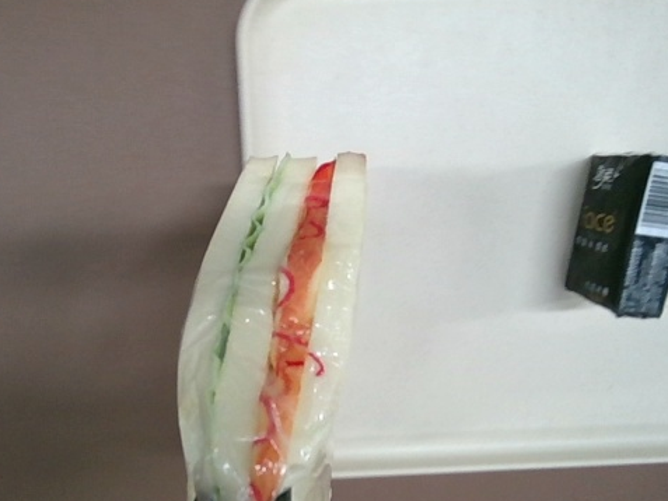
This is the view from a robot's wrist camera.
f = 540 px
- tray pixel: (499, 77)
- the box at (632, 231) depth (from camera): 0.249 m
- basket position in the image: not found
- the sandwich at (276, 358) camera distance: 0.131 m
- Distance (the point at (474, 325), the point at (495, 132)): 0.106 m
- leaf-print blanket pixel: no leaf-print blanket in view
